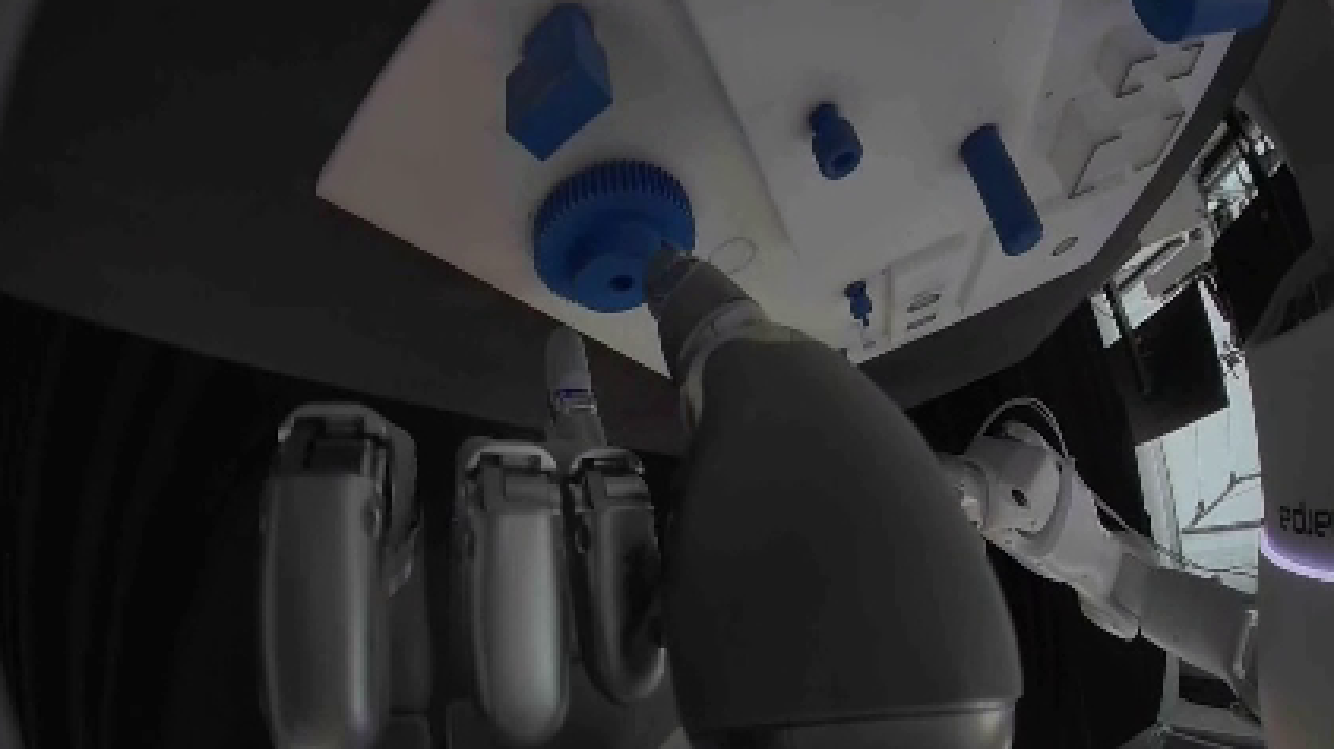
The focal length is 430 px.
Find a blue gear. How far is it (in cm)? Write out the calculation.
Pixel: (595, 235)
Edge pixels: (556, 293), (665, 170)
Size in the image = sqrt((665 - 556)^2 + (293 - 170)^2) = 164 px
True size: about 5.3 cm
Depth = focal length * true size / size in the image = 430 * 5.3 / 164 = 13.9 cm
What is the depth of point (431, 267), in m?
0.151
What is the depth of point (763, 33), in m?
0.083
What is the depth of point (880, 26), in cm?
8.3
